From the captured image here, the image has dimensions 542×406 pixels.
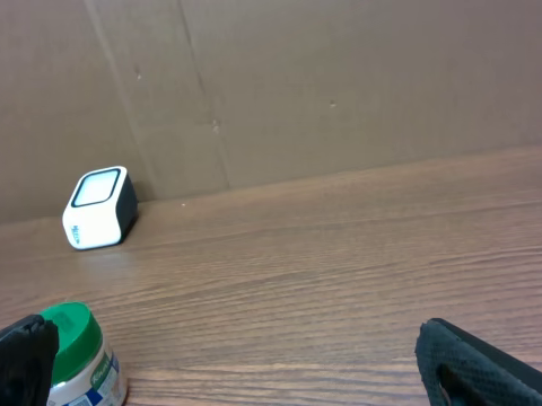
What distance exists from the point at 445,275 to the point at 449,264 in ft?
0.062

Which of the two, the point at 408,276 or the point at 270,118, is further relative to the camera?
the point at 270,118

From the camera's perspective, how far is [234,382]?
29.8 centimetres

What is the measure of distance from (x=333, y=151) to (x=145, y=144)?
32.8 cm

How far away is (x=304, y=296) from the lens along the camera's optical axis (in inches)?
14.75

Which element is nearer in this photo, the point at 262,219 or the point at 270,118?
the point at 262,219

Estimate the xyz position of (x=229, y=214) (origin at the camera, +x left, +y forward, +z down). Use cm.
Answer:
(6.5, 56.8, 1.8)

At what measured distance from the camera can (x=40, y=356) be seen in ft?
0.265

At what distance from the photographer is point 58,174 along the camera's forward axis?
686 mm

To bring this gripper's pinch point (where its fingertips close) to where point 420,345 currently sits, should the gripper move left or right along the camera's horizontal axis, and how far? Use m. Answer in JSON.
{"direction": "right", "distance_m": 0.046}

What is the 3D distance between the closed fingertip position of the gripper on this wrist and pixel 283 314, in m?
0.273

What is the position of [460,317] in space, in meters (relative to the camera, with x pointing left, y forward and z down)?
(-0.158, 0.317, 0.096)

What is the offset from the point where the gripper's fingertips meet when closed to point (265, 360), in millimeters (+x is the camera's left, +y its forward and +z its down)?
(-3, 218, 100)

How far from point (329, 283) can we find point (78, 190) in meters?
0.435

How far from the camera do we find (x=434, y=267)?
0.377 metres

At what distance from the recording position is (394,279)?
373 millimetres

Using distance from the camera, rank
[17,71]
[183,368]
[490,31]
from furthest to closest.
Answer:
1. [17,71]
2. [490,31]
3. [183,368]

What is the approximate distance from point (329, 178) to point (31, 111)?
0.545 meters

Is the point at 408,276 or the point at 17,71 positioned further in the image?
the point at 17,71

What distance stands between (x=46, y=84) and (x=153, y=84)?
0.195 metres

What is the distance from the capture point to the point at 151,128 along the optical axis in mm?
620

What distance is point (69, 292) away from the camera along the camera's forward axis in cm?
45.8

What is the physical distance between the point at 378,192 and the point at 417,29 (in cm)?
22.9

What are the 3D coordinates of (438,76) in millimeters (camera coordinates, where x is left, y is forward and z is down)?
(-240, 541, -183)

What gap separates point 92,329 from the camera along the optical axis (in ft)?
0.869

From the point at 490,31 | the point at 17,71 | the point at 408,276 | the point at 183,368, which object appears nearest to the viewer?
the point at 183,368

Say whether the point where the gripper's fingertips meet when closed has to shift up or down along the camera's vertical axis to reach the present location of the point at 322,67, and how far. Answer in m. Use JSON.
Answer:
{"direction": "up", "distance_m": 0.237}
